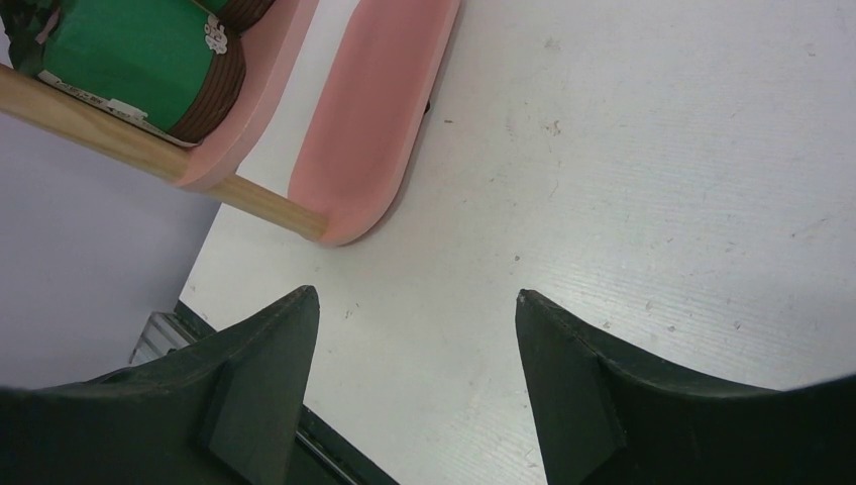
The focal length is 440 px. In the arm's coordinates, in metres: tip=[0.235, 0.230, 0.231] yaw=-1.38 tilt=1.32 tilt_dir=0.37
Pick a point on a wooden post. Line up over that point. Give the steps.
Wooden post: pixel (45, 108)
Where the gripper would land: (594, 362)
Gap right in the picture ≈ -0.263 m
Gap up in the picture ≈ 0.157 m
Picture right, in the arm's axes = (cos(yaw), sin(yaw)) = (cos(-1.38), sin(-1.38)) = (0.190, -0.982)
Picture up, in the arm's axes = (-sin(yaw), cos(yaw)) = (0.982, 0.190)
Move = gap right × picture right + gap up × picture up = -0.263 × (0.190, -0.982) + 0.157 × (0.982, 0.190) = (0.104, 0.288) m
New position = tip + move = (0.235, 0.230) + (0.104, 0.288) = (0.339, 0.518) m
Distance to move = √(0.104² + 0.288²) = 0.306 m
Already lined up (within 0.02 m)? 0.306 ≥ 0.02, so no
